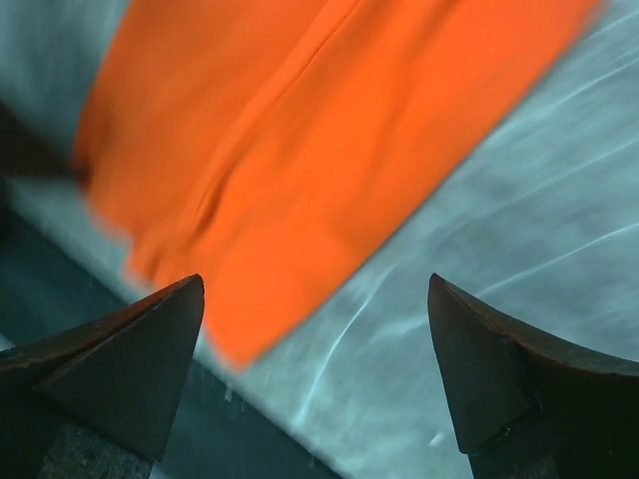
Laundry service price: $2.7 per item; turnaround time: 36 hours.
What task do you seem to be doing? I seem to be handling or folding an orange cloth.
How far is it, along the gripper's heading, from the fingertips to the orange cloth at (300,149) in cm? 10.3 cm
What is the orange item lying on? A grey, wrinkled surface
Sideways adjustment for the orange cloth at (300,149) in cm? left by 1.1 cm
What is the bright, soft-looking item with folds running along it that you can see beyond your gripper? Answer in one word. Cloth
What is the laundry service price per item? The laundry service price is $2.7 per item.
